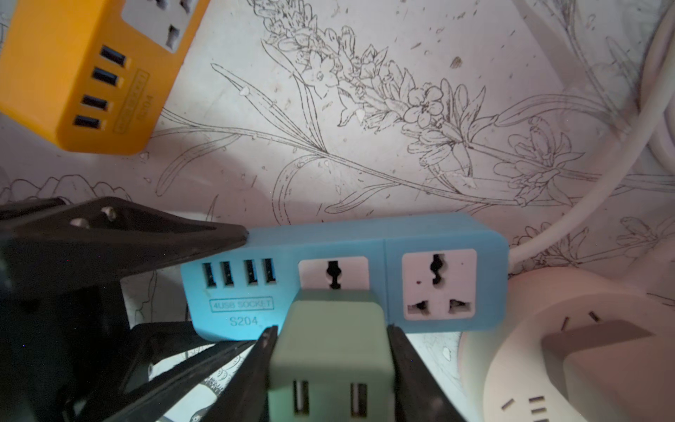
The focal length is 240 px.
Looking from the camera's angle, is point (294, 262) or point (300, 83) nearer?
point (294, 262)

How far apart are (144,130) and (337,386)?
162 mm

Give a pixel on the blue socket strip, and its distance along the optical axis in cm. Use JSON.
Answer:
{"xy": [376, 237], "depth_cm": 10.7}

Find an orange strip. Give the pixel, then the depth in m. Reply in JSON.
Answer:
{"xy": [55, 73], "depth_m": 0.098}

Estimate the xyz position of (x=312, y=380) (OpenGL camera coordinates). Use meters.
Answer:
(-0.005, -0.046, -0.068)

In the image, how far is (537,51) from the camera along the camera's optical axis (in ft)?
0.420

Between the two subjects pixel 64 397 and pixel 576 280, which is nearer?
pixel 64 397

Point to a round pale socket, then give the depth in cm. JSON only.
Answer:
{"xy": [485, 383], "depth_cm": 12.3}

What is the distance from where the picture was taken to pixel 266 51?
13.7cm

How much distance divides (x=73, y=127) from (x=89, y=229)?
0.168 feet

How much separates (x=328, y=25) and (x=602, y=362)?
195 mm

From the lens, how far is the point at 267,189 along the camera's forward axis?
0.147 m

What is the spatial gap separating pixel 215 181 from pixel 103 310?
8.1 cm

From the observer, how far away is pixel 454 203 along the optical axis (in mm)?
141

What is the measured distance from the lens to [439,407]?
0.193ft

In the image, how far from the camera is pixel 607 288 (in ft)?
0.383

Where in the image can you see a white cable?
(585,204)

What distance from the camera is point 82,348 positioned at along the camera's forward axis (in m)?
0.104

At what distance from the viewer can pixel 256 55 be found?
0.453ft

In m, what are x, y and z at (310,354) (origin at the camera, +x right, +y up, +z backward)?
(-0.006, -0.041, -0.070)

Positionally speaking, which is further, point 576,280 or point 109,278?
point 576,280
